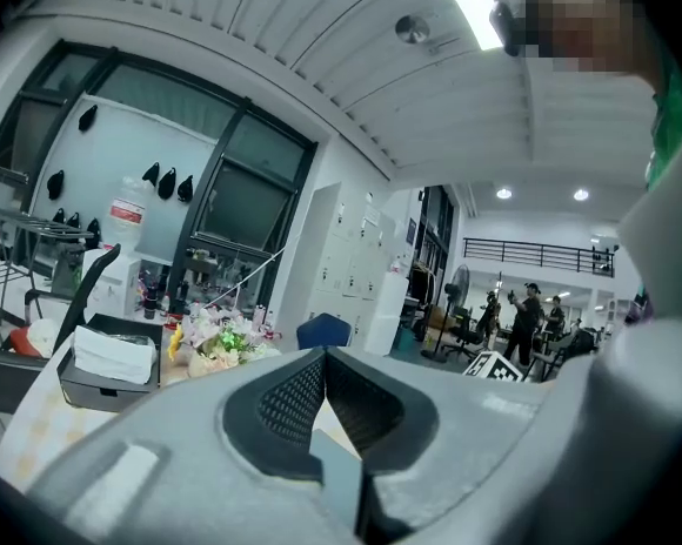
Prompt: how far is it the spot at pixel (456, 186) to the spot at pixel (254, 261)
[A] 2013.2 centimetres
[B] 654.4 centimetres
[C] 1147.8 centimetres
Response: [B]

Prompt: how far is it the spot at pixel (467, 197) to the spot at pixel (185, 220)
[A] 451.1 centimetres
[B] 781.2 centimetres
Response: [B]

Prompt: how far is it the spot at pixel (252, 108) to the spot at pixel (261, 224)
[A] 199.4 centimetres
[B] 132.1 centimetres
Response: [B]

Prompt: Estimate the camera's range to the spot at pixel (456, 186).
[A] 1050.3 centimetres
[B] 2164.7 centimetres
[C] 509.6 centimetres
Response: [C]

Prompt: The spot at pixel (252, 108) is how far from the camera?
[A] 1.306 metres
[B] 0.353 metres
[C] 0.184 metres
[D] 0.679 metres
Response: [A]

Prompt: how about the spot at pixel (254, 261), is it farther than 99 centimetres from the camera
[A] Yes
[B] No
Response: [A]

